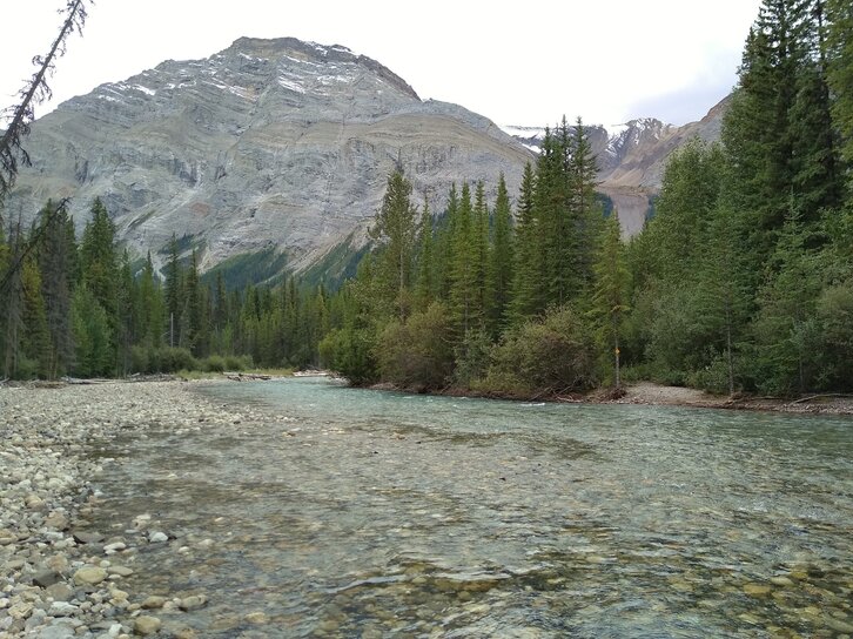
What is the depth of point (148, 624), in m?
5.70
